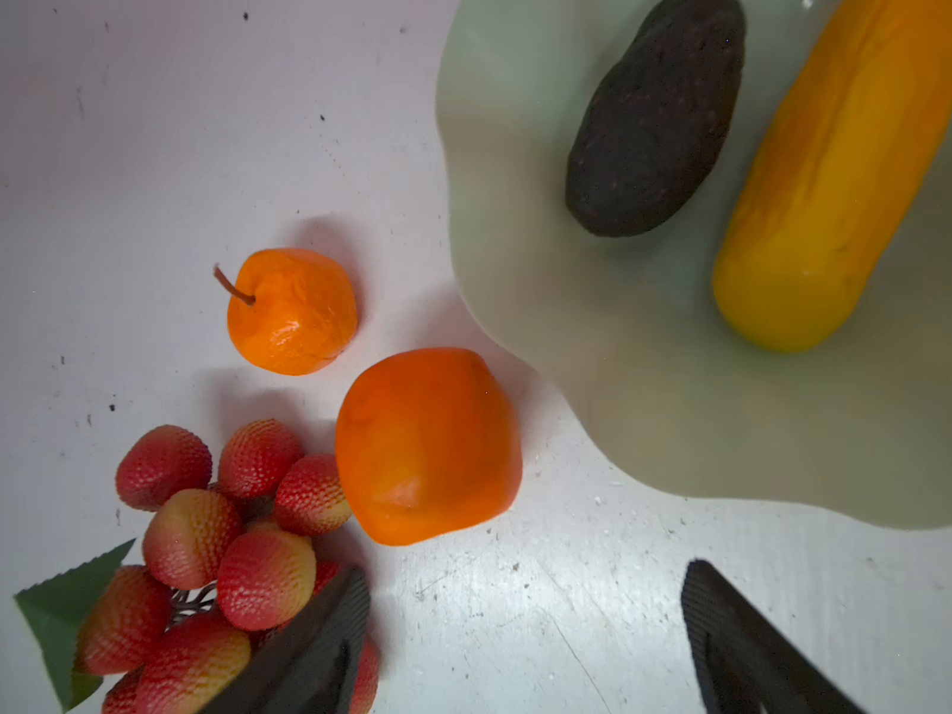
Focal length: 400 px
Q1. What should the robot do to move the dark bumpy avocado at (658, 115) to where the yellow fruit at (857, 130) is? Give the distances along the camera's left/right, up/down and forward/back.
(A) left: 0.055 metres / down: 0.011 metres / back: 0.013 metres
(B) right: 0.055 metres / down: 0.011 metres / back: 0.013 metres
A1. B

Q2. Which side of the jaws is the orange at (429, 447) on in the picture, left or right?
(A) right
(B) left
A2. B

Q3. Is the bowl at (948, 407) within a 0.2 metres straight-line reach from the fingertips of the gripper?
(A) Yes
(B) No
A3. A

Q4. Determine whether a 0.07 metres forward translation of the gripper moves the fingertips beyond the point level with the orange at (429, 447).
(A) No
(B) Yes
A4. B

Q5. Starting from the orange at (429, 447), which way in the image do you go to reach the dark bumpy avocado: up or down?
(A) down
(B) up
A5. B

